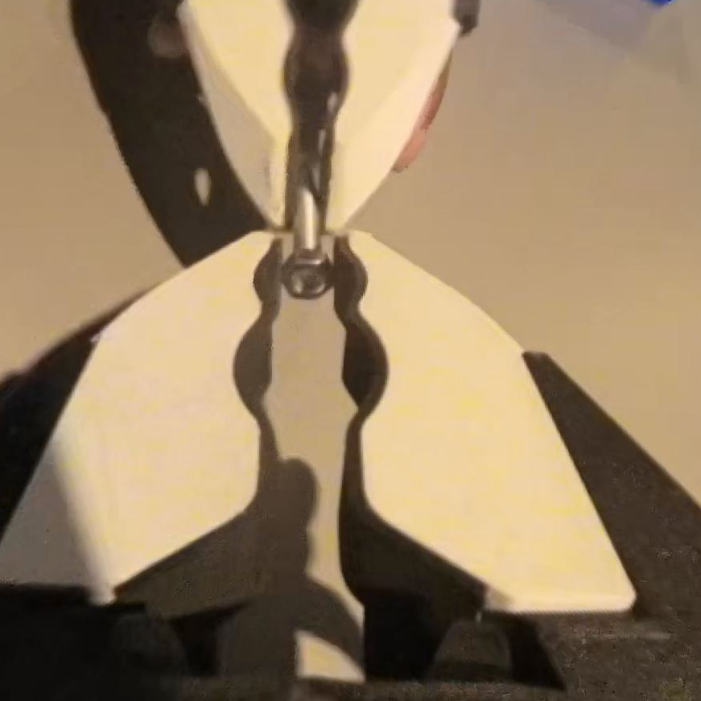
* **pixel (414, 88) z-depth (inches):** 5.6
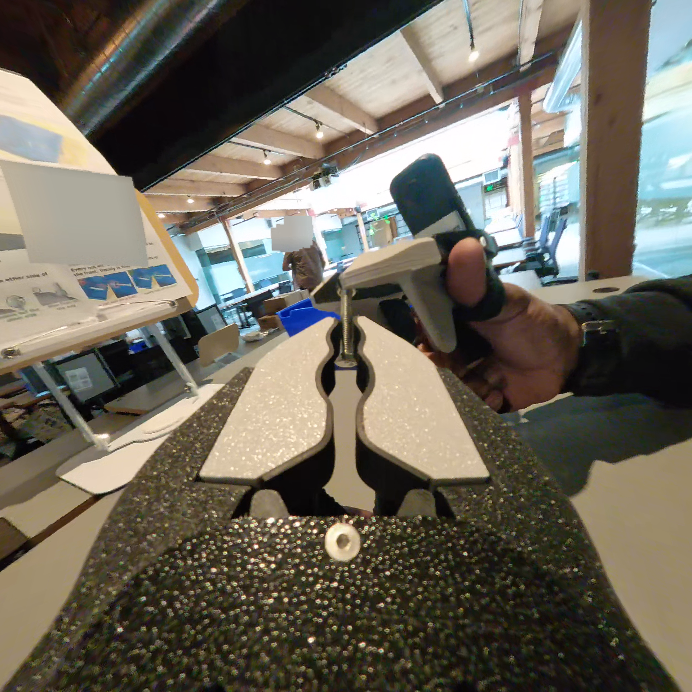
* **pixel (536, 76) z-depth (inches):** 177.5
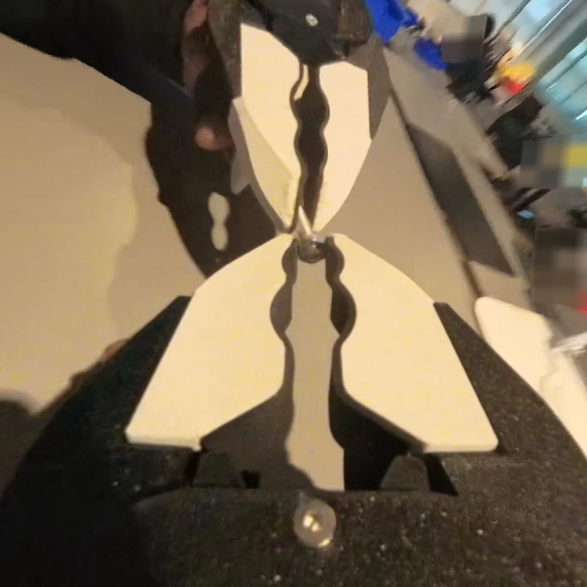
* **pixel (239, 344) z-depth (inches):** 3.2
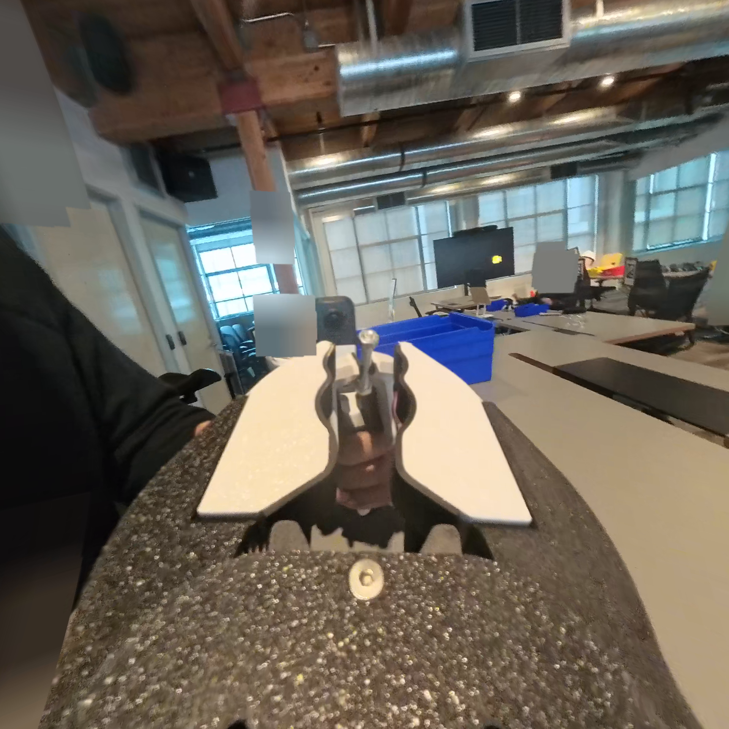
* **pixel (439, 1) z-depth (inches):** 96.7
